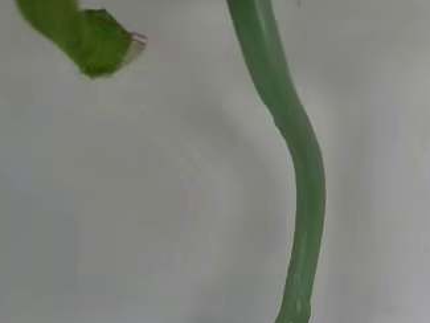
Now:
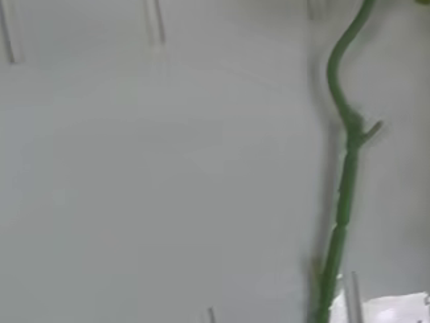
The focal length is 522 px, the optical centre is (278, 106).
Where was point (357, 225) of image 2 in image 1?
out of view
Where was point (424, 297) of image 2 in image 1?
out of view
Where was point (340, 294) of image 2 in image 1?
out of view
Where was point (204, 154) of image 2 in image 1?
out of view
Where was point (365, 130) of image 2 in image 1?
out of view
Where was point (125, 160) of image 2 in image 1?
out of view
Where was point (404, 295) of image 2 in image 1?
out of view
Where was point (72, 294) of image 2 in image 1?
out of view
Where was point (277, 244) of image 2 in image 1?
out of view
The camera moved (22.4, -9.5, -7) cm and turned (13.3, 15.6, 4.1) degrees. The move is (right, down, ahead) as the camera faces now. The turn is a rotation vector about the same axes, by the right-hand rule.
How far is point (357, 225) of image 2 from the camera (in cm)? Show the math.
Match in image 1: out of view, so can't triangulate
Depth by eye ≈ 21.4 cm
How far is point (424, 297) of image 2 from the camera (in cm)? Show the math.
Match in image 1: out of view, so can't triangulate
Depth by eye ≈ 22.6 cm
